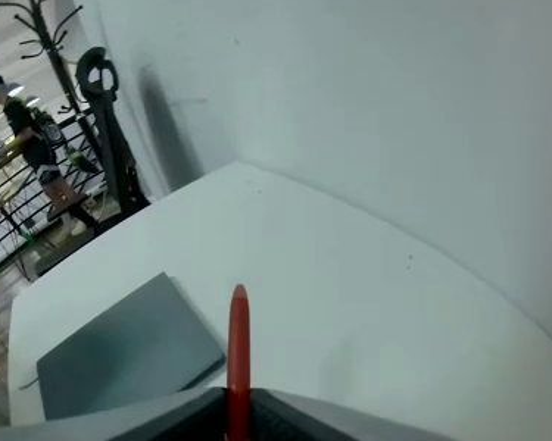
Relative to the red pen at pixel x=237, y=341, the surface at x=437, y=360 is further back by 7.4 centimetres.
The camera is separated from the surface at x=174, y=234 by 35.7 centimetres.
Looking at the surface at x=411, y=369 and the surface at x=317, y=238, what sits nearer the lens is the surface at x=411, y=369.
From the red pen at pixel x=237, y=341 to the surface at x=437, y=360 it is 22.1 centimetres.
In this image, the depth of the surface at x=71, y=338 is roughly 18.4 centimetres.
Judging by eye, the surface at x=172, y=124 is 79.0 centimetres from the camera.
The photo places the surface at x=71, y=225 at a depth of 184.6 centimetres.
